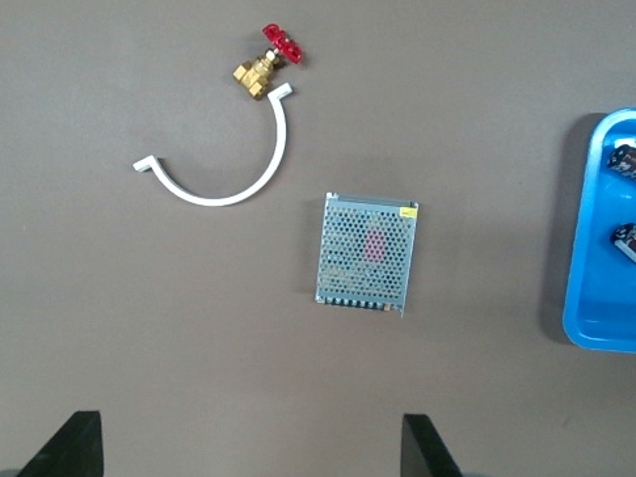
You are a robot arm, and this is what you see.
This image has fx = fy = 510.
### Between the surface at (422,425) and the surface at (536,440), what's closest to the camera?
The surface at (422,425)

### Depth to the metal box located at (365,254), please.
Around 566mm

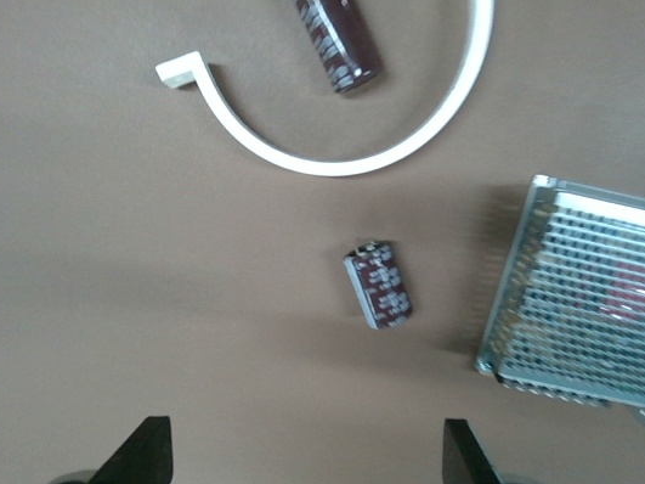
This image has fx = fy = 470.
### Between the surface at (45,286) and the small dark capacitor located at (380,283), what's closest to the camera?
The small dark capacitor located at (380,283)

### Depth to the longer dark capacitor located at (333,28), please.
Around 248mm

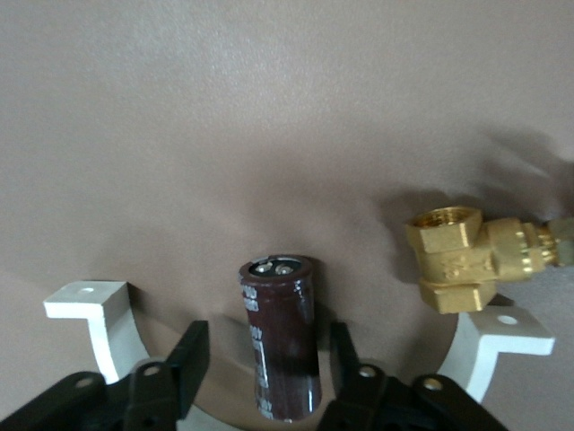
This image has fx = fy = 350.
### Depth to the surface at (326,13), please.
Around 127mm

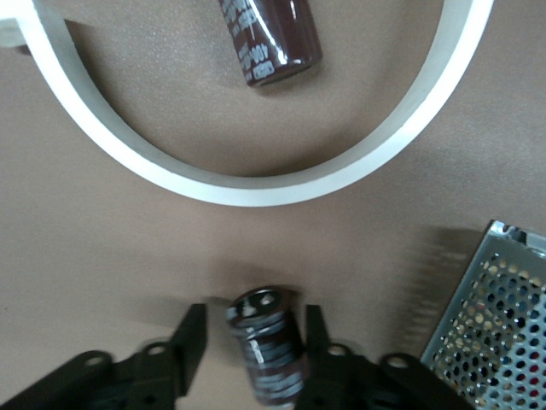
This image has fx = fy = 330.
### Depth to the dark brown electrolytic capacitor located at (266,346), please.
Around 140mm

